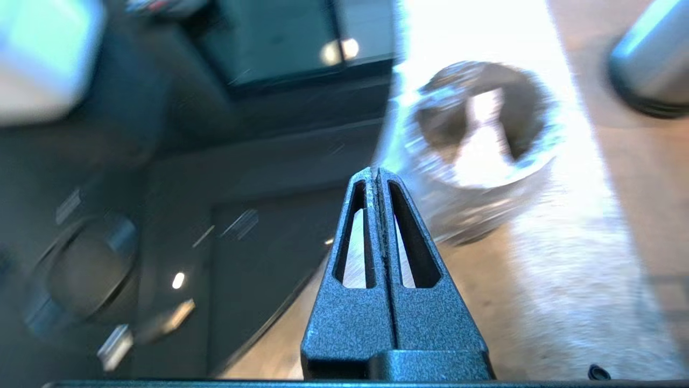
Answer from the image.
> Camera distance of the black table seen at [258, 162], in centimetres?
About 38.1 cm
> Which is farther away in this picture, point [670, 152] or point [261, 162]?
Point [670, 152]
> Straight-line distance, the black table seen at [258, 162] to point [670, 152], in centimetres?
About 120.0 cm
